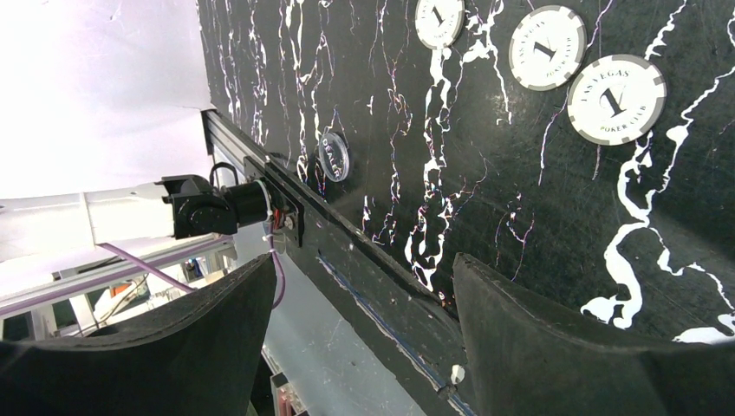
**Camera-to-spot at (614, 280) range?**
about 19.2 centimeters

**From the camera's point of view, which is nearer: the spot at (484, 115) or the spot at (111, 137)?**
the spot at (484, 115)

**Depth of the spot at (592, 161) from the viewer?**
about 18.5 centimeters

